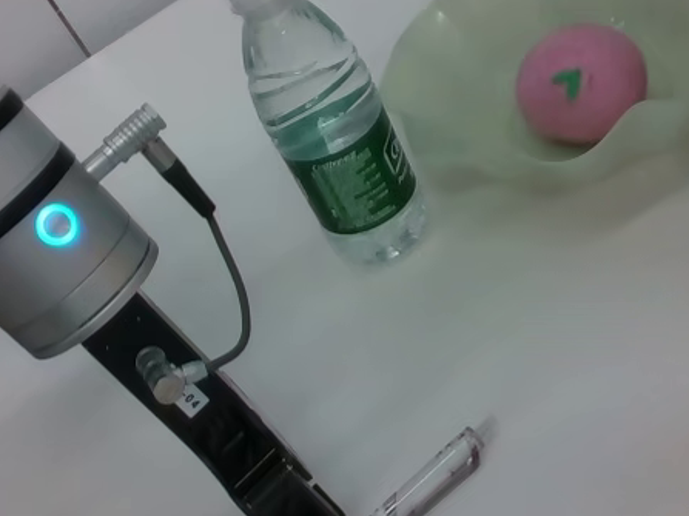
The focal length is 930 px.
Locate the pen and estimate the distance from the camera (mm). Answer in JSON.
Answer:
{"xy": [427, 481], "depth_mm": 401}

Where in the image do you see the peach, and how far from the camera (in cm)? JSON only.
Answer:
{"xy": [580, 80], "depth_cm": 48.5}

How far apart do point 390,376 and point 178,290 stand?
0.175 m

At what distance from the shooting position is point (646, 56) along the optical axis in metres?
0.553

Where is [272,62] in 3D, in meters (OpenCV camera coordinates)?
(-0.035, -0.093, 0.445)

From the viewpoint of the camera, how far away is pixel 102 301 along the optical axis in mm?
293

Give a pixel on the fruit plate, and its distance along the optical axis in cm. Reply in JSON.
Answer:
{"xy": [450, 13], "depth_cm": 57.9}

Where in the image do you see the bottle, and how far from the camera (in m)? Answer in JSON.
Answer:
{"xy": [327, 120], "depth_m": 0.456}

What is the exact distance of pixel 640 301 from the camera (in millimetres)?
432

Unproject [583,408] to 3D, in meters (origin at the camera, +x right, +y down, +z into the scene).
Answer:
(0.102, 0.065, 0.403)

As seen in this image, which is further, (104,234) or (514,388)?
(514,388)

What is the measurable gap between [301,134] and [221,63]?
33.3 centimetres

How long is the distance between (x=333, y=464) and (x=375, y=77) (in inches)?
12.58

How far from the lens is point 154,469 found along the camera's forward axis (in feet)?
1.561

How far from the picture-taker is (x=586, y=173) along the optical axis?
0.470 m

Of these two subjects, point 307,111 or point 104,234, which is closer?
point 104,234

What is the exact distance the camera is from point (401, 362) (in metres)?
0.462

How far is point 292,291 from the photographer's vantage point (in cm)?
53.1

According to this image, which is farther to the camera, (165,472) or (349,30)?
(349,30)

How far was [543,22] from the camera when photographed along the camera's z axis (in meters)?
0.587

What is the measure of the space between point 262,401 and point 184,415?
0.164m
